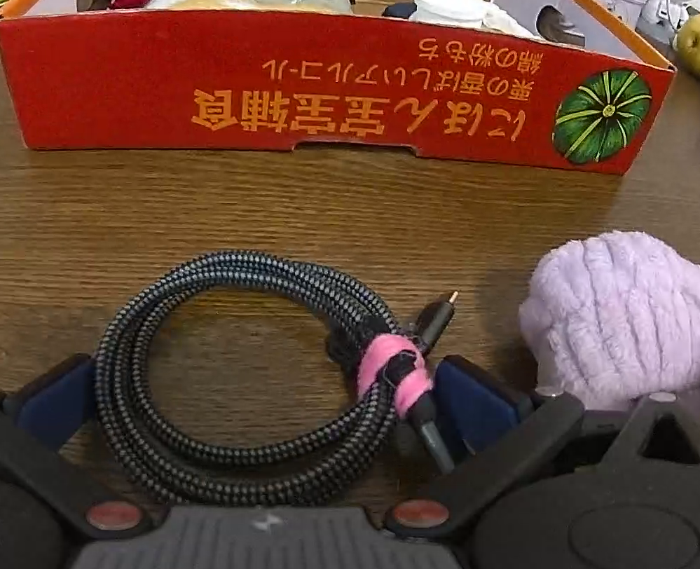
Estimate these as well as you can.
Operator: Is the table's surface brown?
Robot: Yes, the table has a brown wood-grain surface.
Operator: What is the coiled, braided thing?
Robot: It is a cable, bundled with a pink and black tie.
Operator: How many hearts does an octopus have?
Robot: An octopus has three hearts.
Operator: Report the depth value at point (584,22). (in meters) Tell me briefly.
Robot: Roughly 0.288 m from the viewpoint.
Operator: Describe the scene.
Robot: A gripper reaches over a brown wood-grain table, with a coiled cable between its jaws. A fluffy lilac item sits to the right. Behind them is a red box with upside-down printing, holding various items.
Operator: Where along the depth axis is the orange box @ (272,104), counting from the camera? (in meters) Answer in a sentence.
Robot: It's about 0.212 m away.
